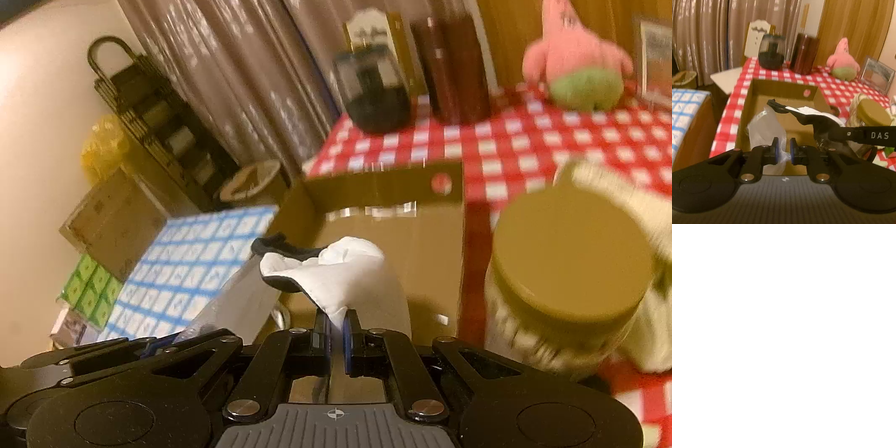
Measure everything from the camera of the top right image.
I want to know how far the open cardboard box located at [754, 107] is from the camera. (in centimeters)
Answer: 36.1
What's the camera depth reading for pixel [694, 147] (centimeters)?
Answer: 64.2
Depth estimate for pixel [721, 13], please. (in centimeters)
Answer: 98.4
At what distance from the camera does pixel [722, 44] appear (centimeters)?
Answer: 126.2
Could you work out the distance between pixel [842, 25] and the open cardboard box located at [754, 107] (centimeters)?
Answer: 65.4
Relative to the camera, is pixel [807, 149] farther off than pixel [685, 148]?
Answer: no
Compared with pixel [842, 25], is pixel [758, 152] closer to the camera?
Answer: yes
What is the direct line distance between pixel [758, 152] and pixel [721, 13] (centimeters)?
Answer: 158.3
